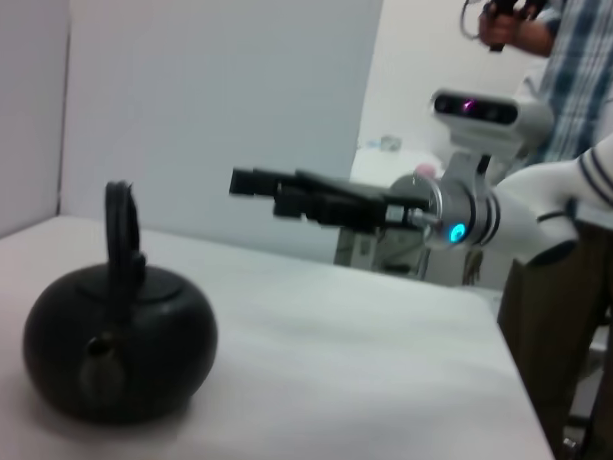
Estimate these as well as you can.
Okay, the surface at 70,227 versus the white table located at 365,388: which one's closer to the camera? the white table located at 365,388
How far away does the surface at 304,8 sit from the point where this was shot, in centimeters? 77 cm
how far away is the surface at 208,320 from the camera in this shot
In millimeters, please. 426 mm
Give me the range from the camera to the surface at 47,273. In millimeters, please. 651 mm
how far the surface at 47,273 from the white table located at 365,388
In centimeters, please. 36 cm
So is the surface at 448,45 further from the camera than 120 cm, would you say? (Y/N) Y
